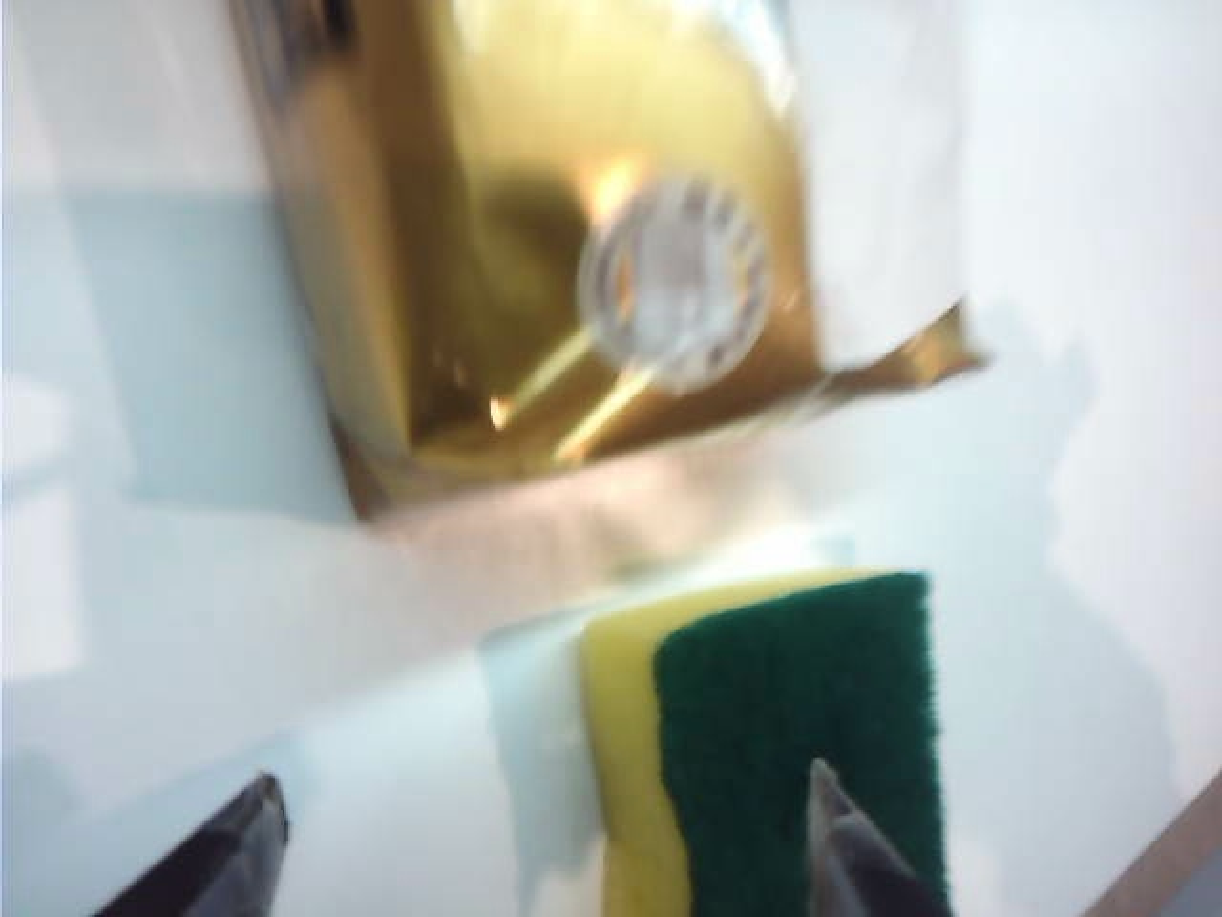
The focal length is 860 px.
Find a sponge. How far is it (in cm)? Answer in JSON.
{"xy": [718, 688], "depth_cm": 15.1}
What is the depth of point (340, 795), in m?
0.140
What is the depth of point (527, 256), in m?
0.101
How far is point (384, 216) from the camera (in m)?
0.107
